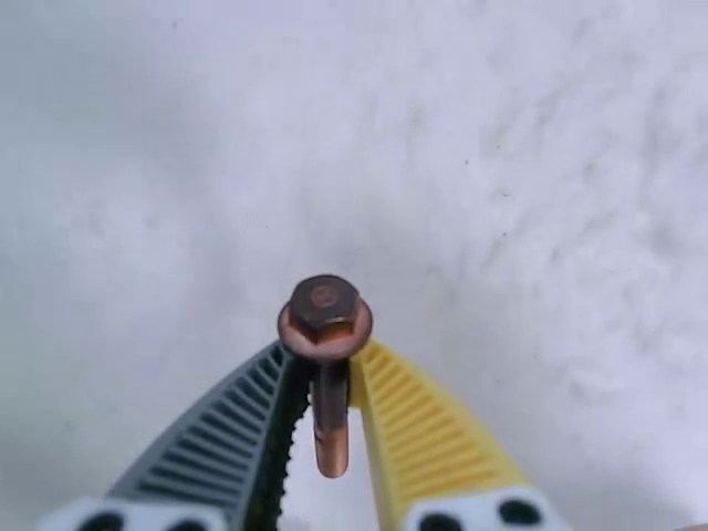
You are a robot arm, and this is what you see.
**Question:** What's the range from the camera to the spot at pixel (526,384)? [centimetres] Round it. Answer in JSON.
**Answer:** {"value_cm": 22}

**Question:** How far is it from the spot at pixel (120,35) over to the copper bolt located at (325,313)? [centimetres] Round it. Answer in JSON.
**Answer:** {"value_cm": 12}

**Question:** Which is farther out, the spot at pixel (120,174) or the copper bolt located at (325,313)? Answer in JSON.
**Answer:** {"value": "spot at pixel (120,174)"}

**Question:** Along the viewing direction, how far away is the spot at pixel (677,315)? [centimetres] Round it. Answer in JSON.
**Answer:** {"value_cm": 20}

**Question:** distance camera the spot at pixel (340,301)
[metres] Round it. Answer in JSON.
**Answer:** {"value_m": 0.11}

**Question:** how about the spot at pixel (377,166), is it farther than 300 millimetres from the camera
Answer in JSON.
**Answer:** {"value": false}

